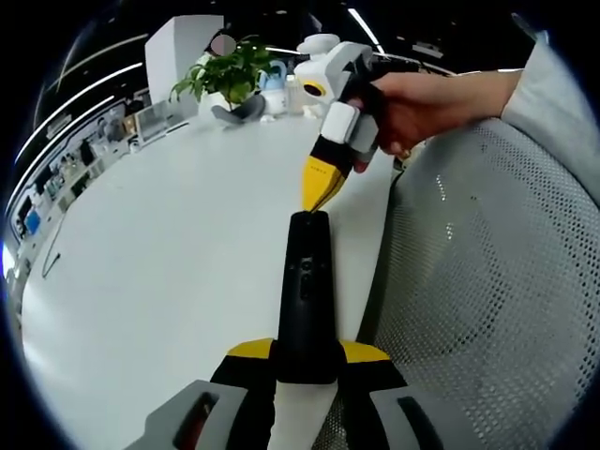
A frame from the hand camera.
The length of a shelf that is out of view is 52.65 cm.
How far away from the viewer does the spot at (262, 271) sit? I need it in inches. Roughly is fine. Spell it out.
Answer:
seven inches
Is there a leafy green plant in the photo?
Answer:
Yes, there is a leafy green plant on the far part of the table.
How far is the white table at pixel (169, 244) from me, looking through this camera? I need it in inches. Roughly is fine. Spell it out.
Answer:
seven inches
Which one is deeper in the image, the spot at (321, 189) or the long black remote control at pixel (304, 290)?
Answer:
the spot at (321, 189)
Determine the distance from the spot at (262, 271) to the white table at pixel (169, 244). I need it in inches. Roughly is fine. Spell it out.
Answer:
five inches
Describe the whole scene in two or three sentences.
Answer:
A fisheye view shows a gripper with yellow and black jaws holding a long black object over a white table, while a hand on the right holds a similar gripper touching the object's far end. A grey perforated container stands on the right. Behind the table's far items is a dark-ceilinged room with strip lights.
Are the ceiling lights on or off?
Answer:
They are on.
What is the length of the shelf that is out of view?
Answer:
52.65 cm
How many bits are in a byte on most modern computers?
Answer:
Eight bits
